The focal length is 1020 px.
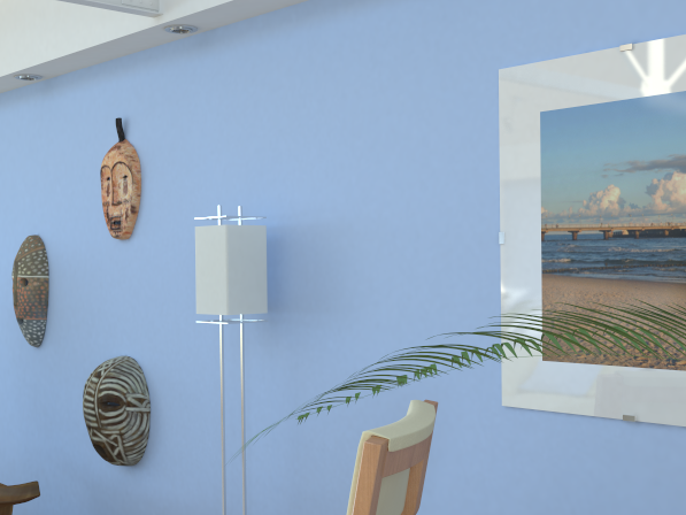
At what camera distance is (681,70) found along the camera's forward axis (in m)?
2.51

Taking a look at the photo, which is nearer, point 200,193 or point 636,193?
point 636,193

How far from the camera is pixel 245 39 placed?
3.68 meters

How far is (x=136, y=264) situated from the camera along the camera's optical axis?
165 inches

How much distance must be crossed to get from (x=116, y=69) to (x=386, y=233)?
171cm

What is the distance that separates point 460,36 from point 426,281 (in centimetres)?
72

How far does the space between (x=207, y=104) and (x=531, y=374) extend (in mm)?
1711

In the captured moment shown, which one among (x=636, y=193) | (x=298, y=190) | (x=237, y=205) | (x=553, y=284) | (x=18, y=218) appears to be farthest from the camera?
(x=18, y=218)

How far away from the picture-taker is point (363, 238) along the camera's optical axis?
326cm

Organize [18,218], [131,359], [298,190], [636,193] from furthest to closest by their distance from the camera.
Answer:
1. [18,218]
2. [131,359]
3. [298,190]
4. [636,193]

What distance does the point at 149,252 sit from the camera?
412cm

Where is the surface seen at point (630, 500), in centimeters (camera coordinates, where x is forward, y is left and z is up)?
(261, -72, -61)

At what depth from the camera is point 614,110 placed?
2.63 metres

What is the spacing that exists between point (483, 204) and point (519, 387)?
0.53 m

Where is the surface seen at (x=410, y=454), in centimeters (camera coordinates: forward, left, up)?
(212, -14, -41)

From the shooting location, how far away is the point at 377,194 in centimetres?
322

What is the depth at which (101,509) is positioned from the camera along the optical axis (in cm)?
440

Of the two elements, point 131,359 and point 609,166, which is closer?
point 609,166

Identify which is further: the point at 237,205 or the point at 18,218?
the point at 18,218

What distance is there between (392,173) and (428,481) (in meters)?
0.94

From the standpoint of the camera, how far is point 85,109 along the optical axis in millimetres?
4471

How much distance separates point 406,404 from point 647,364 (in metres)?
0.82

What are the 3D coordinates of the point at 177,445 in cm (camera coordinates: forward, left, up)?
(399, 66, -75)
